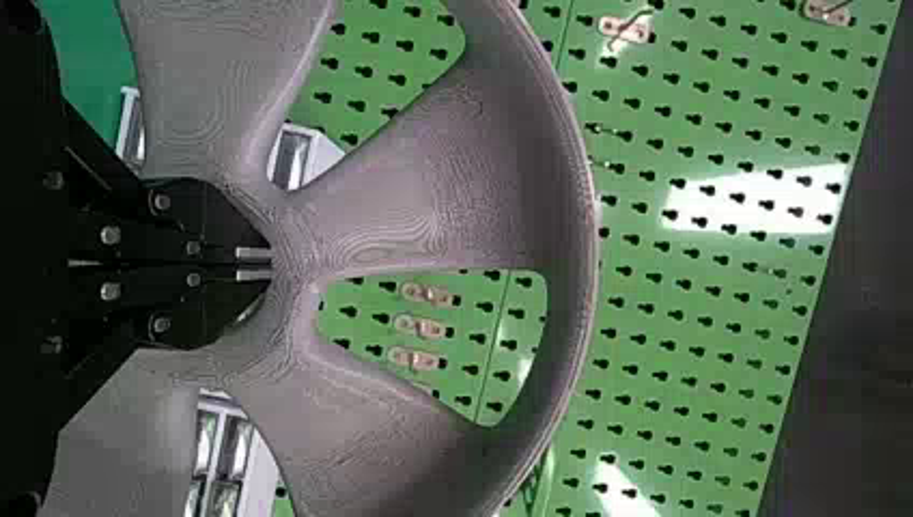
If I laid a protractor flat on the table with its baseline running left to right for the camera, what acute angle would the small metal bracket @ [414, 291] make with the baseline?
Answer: 13°.
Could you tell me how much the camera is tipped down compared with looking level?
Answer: 85°.
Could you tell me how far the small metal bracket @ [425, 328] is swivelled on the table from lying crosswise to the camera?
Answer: 15°.
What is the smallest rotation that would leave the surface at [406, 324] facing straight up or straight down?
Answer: 0°.
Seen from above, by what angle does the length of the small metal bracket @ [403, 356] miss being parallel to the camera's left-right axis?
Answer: 17°.
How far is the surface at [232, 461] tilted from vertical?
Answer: 82°.
